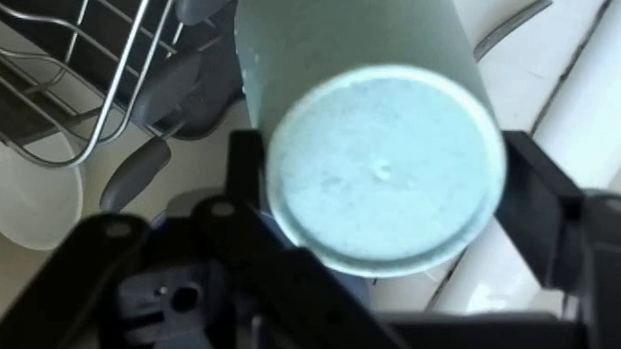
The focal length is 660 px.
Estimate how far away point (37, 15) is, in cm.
46.1
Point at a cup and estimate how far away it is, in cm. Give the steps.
Position in the image: (367, 101)
Opposite edges: (252, 121), (479, 76)
Size in pixels = √((479 - 252)² + (121 - 76)²) = 231 px
Physical size ≈ 5.5 cm
Distance from the camera = focal length × physical size / size in pixels = 660 × 5.5 / 231 = 15.7 cm
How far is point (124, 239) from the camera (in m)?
0.11
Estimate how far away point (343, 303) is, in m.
0.09
